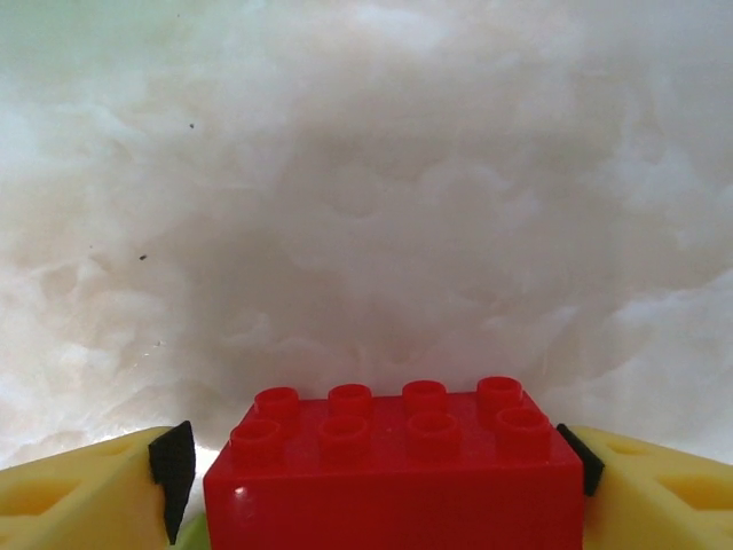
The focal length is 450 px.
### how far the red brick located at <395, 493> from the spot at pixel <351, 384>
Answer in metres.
0.035 metres

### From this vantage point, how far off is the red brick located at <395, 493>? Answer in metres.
0.073 metres

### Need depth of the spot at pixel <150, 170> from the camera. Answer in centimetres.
9.9 centimetres

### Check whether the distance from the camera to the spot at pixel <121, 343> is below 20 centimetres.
yes

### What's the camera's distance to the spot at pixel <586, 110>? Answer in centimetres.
9.5 centimetres

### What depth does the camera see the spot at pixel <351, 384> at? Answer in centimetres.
10.5 centimetres

